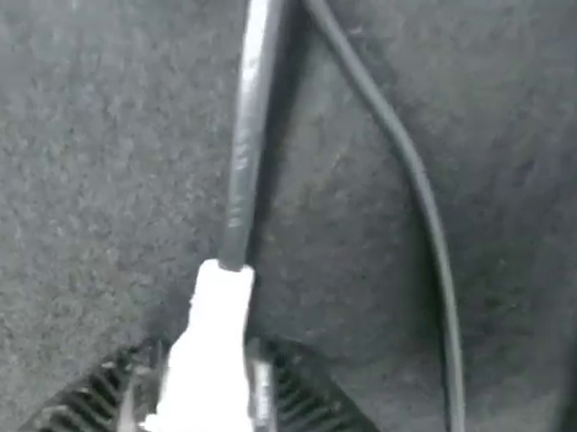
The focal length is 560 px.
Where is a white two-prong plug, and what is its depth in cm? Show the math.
Location: (205, 389)
Endpoints: (168, 355), (248, 384)
Span in the image = sqrt((248 - 168)^2 + (384 - 355)^2) = 85 px
Real span: about 1.8 cm
Distance from the camera = focal length * real span / span in the image = 560 * 1.8 / 85 = 11.9 cm
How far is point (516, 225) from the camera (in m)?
0.102
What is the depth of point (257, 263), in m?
0.108
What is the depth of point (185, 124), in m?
0.095
